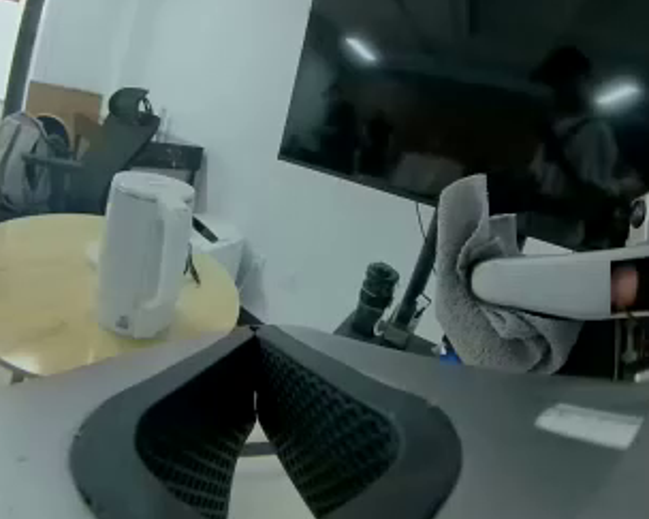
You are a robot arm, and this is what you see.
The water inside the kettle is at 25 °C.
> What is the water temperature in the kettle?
The water in the kettle is at 25 °C.
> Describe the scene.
A gripper with dark, textured inner fingers is at the bottom of the view, facing a room with pale walls. A white kettle stands on a round yellowish table to the left, and a grey cloth hangs from a white, arm-like object on the right. A large dark screen fills the upper right and reflects ceiling lights and a person.
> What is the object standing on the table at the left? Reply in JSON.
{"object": "kettle"}
> Which has more distance from the camera: the kettle near (146, 255) or pixel (248, 77)? Reply in plain English.
pixel (248, 77)
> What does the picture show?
It shows a gripper's view of a room with a white kettle on a round table, a grey cloth and a large dark screen.
> How long would a straight line from pixel (338, 372) to the kettle near (146, 255) be? (in m) Reply in plain English.
Roughly 0.41 m in a straight line.
> At what distance from the camera does pixel (133, 103) appear? (in m) Reply in plain English.
The depth is 1.13 m.
